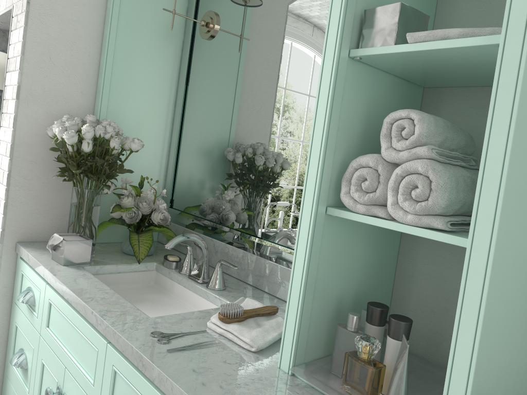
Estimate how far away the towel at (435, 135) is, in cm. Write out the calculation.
Edges: (380, 136), (474, 141)
Actual size ≈ 24.1 cm
Size in the image = √((474 − 380)² + (141 − 136)²) = 94 px
Focal length ≈ 460 px
Depth = focal length × actual size / size in the image = 460 × 24.1 / 94 = 117.9 cm
